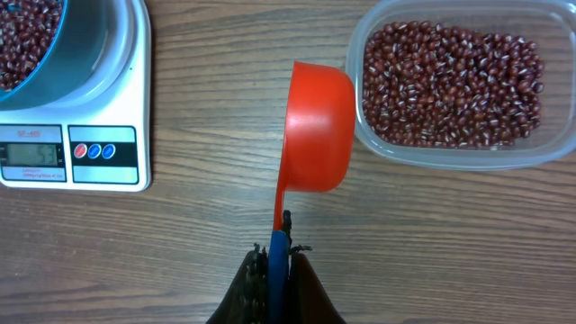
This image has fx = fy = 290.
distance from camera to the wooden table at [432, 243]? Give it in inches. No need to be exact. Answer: 11
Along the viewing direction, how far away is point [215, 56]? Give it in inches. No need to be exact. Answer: 11
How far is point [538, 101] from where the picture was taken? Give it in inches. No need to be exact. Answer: 9
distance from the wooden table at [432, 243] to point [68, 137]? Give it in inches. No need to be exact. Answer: 14
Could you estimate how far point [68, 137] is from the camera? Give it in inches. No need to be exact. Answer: 11
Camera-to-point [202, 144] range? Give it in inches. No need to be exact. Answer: 11
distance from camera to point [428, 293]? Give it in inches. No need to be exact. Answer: 11
